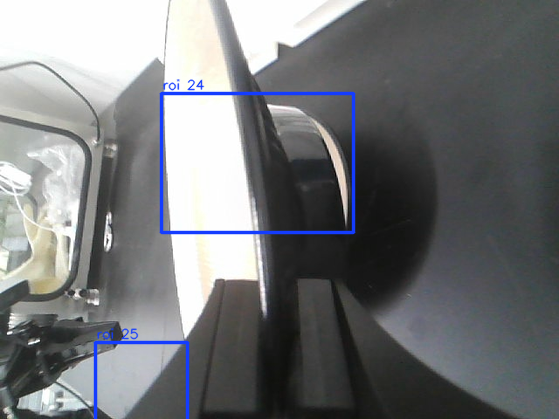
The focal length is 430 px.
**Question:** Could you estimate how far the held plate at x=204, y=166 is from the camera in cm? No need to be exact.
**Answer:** 26 cm

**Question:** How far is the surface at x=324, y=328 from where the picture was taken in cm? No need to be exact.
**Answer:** 9 cm

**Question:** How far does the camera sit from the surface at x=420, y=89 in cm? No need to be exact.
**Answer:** 37 cm

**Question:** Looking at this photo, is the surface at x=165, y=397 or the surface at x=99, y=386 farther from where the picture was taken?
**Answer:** the surface at x=99, y=386

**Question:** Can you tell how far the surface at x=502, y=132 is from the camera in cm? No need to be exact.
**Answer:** 31 cm

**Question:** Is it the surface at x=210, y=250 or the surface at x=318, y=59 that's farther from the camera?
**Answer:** the surface at x=318, y=59

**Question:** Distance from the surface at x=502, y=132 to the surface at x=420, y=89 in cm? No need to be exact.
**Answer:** 9 cm

